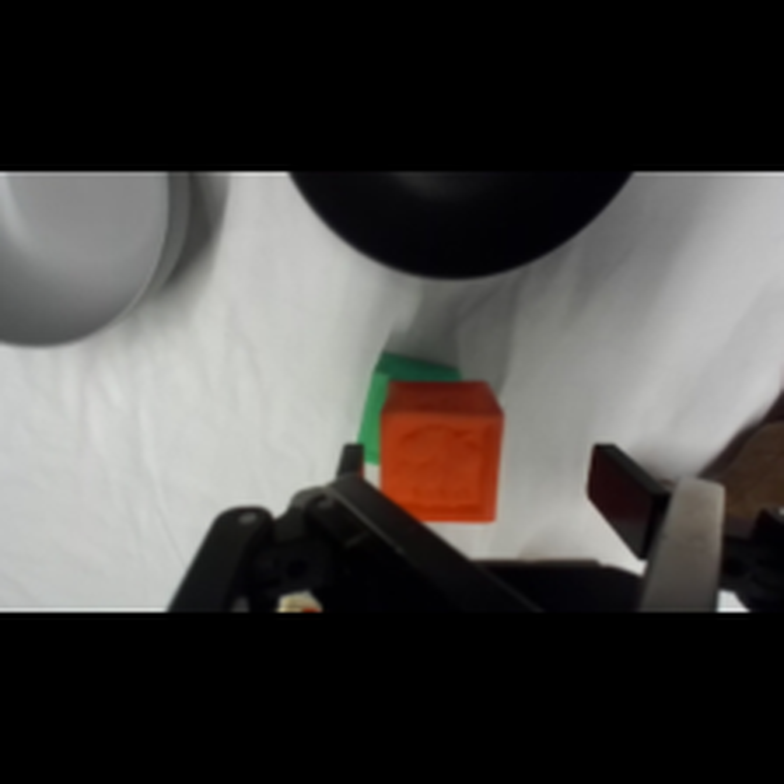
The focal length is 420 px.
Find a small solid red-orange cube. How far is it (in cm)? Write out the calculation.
Position in the image: (439, 442)
Opposite edges: (383, 453), (498, 453)
Size in the image = 498 - 383 = 115 px
True size ≈ 5.3 cm
Depth = focal length × true size / size in the image = 420 × 5.3 / 115 = 19.4 cm
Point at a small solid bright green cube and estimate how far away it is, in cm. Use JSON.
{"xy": [390, 369], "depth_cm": 26.9}
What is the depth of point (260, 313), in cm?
27.8
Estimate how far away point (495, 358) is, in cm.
27.9
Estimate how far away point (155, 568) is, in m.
0.349
